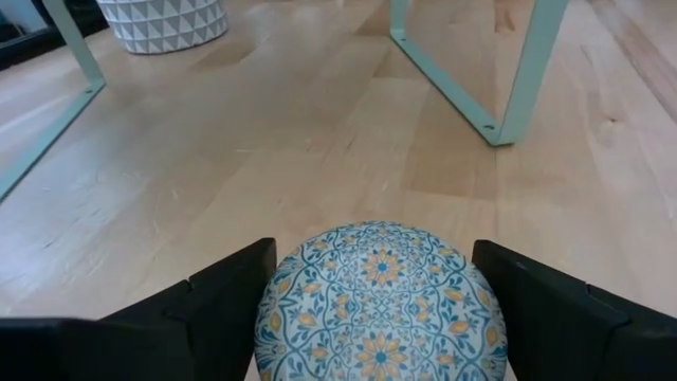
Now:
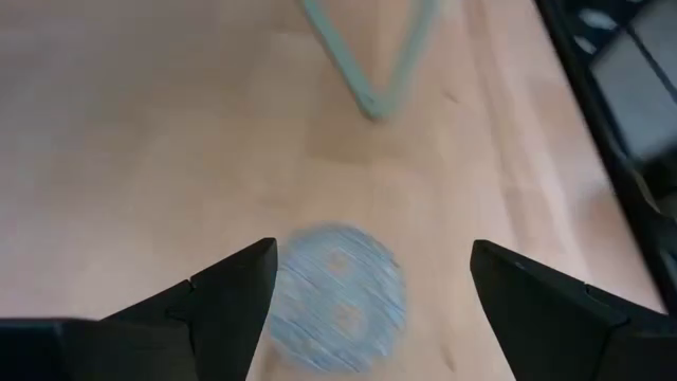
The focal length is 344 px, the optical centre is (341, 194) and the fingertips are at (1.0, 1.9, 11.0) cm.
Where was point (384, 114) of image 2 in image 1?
[509, 140]
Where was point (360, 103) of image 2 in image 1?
[477, 131]
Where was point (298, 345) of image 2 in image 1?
out of view
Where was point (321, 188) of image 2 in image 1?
[423, 222]
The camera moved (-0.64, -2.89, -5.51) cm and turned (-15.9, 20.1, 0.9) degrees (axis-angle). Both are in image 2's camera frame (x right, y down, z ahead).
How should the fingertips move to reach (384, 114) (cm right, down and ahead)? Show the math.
Same point in image 1: (509, 140)
Lens distortion: small
Corrected for the turn = (509, 140) rotated by (15.9, -20.1, -0.9) degrees = (382, 44)
Shift in y = 44 − 114 = -70 px
Pixels from centre = 44 − 194 = -150 px
Depth = (focal length × move down − pixels from centre × move ahead) / shift = (344 × (-2.89) − (-150) × (-5.51)) / (-70) = (-994.16 − 826.5) / (-70) = -1820.66 / (-70) = 26.0 cm
Right of the camera = (x − centre x) × depth / focal length = (384 − 341) × 26.0 / 344 = 3.2 cm
Down from the camera = (y − centre y) × depth / focal length = (114 − 194) × 26.0 / 344 = -6.0 cm
From the fingertips = (right, down, depth) − fingertips = (3.2, -6.0, 26.0) − (1.0, 1.9, 11.0) = (2.2, -7.9, 15.0) cm
Between the fingers? no
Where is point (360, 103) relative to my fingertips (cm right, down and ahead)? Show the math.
Same point in image 1: (477, 131)
Lens distortion: small
Corrected for the turn = (477, 131) rotated by (15.9, -20.1, -0.9) degrees = (354, 31)
Shift in y = 31 − 103 = -72 px
Pixels from centre = 31 − 194 = -163 px
Depth = (focal length × move down − pixels from centre × move ahead) / shift = (344 × (-2.89) − (-163) × (-5.51)) / (-72) = (-994.16 − 898.13) / (-72) = -1892.29 / (-72) = 26.3 cm
Right of the camera = (x − centre x) × depth / focal length = (360 − 341) × 26.3 / 344 = 1.5 cm
Down from the camera = (y − centre y) × depth / focal length = (103 − 194) × 26.3 / 344 = -7.0 cm
From the fingertips = (right, down, depth) − fingertips = (1.5, -7.0, 26.3) − (1.0, 1.9, 11.0) = (0.5, -8.9, 15.3) cm
Between the fingers? no
